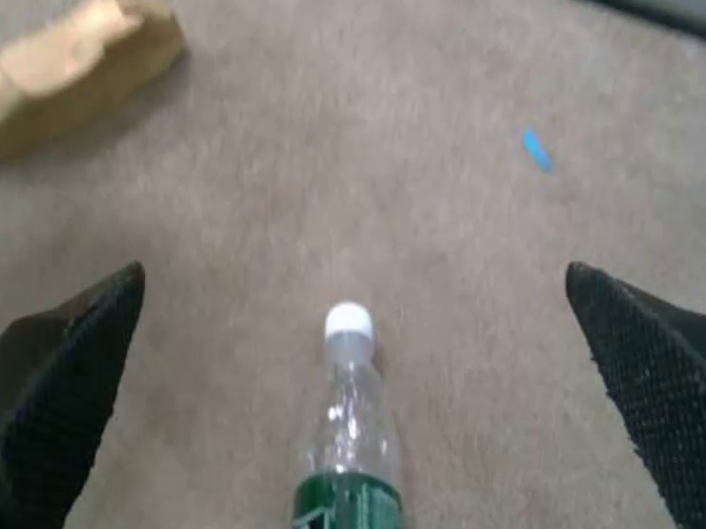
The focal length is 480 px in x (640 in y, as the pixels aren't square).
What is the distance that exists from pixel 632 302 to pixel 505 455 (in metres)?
0.244

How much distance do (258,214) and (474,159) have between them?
0.675ft

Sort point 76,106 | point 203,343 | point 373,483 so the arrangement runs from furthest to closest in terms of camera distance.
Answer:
point 76,106
point 203,343
point 373,483

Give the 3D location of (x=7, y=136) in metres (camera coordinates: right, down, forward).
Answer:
(-0.294, -0.082, 0.382)

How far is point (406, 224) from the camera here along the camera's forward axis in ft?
1.352

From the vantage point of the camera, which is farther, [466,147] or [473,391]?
[466,147]

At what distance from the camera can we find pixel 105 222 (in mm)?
373

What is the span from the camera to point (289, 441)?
0.310 metres

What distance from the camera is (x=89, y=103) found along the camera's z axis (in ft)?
1.363

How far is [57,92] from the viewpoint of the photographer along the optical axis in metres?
0.391

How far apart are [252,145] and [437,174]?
0.171 metres

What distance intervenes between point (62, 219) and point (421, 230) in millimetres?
295

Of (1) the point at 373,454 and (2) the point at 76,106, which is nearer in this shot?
(1) the point at 373,454

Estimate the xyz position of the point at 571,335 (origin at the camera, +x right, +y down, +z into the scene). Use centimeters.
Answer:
(16.5, 4.1, 37.9)

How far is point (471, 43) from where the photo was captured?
547mm

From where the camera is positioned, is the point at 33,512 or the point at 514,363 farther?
the point at 514,363

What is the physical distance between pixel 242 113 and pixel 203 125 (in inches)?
1.49

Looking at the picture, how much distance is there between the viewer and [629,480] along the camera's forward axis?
0.330 metres

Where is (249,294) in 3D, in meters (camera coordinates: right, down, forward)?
(-0.080, 0.017, 0.360)

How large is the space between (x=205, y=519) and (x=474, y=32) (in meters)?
0.479

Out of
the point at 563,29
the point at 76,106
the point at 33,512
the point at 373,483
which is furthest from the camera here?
the point at 563,29

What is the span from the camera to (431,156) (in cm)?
45.5

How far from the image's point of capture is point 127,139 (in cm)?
41.9
